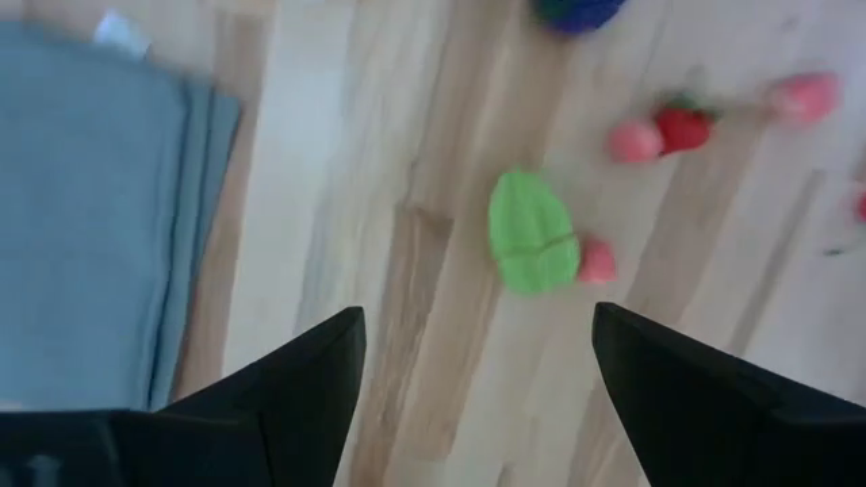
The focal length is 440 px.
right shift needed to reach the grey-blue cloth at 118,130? No.
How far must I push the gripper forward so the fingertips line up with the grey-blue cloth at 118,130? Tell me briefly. Estimated 15.9 cm.
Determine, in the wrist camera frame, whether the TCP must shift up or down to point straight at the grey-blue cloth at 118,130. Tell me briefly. Should be up.
